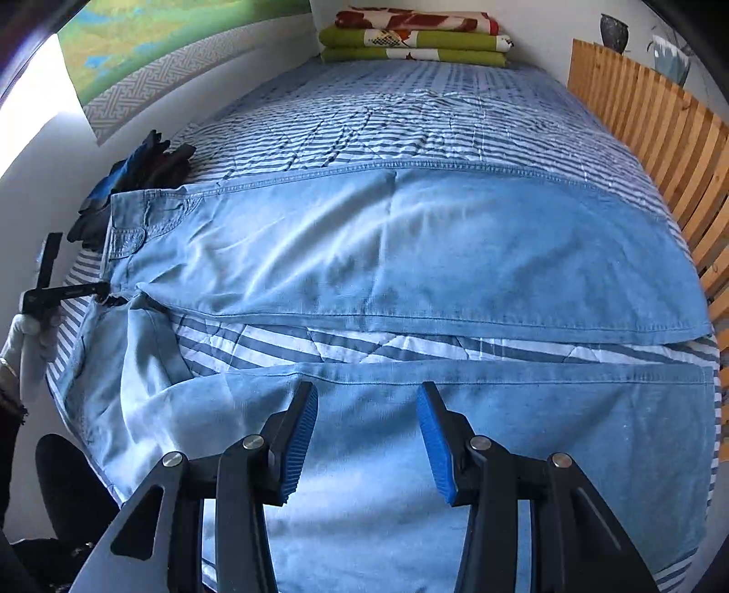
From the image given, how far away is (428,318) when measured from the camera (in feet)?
0.752

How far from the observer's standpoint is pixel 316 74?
751mm

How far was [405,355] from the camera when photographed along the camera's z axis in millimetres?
220

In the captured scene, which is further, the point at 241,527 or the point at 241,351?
the point at 241,351

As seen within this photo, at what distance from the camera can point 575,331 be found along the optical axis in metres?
0.200

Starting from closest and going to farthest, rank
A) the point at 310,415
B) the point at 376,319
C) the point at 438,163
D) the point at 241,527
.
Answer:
the point at 241,527 → the point at 310,415 → the point at 376,319 → the point at 438,163

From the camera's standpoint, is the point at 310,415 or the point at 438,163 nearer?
the point at 310,415

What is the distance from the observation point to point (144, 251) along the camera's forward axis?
317mm

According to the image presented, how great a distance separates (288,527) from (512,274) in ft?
0.926

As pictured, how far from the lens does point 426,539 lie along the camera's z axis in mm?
139

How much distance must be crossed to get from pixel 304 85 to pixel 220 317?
0.852m

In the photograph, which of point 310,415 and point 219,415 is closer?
point 310,415

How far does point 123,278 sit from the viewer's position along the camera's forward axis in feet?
0.967

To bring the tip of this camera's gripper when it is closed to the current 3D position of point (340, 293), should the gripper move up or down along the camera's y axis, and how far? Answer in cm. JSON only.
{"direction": "up", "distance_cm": 5.5}

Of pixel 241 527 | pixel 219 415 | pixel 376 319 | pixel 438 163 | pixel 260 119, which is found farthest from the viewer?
pixel 260 119

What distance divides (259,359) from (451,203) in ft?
0.842

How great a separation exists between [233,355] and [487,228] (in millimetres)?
283

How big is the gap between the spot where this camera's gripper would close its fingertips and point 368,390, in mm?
67

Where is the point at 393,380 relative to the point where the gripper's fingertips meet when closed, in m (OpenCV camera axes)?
(0.019, 0.009, 0.064)

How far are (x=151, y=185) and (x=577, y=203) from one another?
2.390 feet

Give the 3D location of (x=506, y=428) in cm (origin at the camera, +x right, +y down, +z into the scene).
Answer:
(10.0, 8.0, 16.9)

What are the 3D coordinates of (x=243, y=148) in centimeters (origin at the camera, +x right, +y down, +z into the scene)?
(-24.6, -33.7, 46.0)

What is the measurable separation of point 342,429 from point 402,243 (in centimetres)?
17.7

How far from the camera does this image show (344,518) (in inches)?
6.15

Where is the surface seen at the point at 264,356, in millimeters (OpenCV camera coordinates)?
(-89, 37, 239)

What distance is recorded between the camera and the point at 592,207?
0.864 ft

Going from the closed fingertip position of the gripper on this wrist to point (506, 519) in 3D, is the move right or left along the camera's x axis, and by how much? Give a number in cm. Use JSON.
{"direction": "right", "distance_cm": 3.1}
